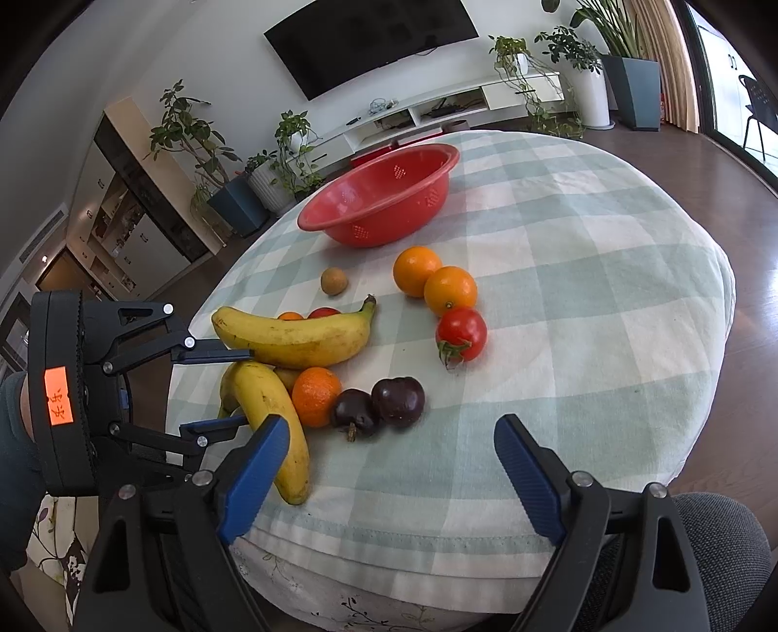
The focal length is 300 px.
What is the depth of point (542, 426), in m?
0.129
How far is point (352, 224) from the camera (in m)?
0.252
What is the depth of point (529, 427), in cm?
13.2
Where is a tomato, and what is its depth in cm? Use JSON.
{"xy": [460, 334], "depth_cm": 15.8}
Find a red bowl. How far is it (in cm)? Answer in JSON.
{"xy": [409, 202], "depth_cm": 23.8}
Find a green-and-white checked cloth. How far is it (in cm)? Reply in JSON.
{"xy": [606, 297], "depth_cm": 15.1}
